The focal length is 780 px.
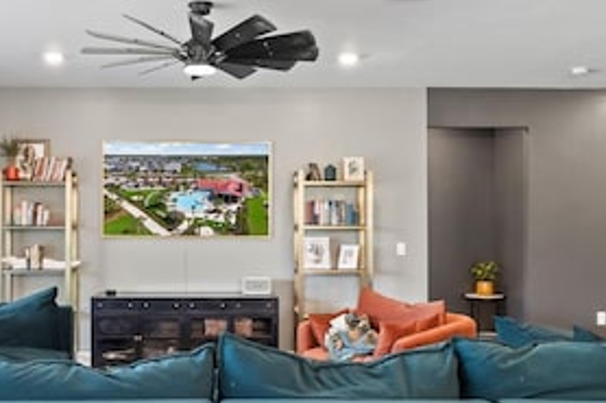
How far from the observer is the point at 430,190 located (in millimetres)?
8556

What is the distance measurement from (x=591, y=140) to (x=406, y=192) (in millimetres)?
1851

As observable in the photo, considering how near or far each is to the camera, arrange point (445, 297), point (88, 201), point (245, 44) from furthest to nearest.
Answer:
1. point (445, 297)
2. point (88, 201)
3. point (245, 44)

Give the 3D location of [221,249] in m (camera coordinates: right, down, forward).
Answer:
(-0.76, 0.44, 7.08)

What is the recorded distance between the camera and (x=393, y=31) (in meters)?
5.20

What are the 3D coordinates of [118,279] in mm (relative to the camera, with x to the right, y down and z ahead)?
(-1689, 718, 6944)

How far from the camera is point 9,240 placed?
674 centimetres

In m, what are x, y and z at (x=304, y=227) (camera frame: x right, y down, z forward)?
(0.00, 0.24, 6.98)

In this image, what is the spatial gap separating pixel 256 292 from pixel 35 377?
4.70 m

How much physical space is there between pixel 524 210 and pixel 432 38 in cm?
284

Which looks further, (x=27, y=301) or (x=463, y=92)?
(x=463, y=92)

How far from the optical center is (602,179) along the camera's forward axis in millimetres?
7749

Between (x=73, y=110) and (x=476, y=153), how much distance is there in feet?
14.0

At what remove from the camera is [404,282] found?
24.0 ft

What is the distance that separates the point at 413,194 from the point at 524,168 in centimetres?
115

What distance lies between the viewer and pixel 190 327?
6482 millimetres

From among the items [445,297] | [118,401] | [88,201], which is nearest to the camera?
[118,401]

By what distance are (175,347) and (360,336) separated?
240 centimetres

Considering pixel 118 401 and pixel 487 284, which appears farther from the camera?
pixel 487 284

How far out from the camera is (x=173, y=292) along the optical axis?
6.92 m

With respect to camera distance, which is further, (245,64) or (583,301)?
(583,301)

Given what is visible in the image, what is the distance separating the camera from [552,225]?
25.2 feet

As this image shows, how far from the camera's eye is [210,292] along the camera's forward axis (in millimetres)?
6913
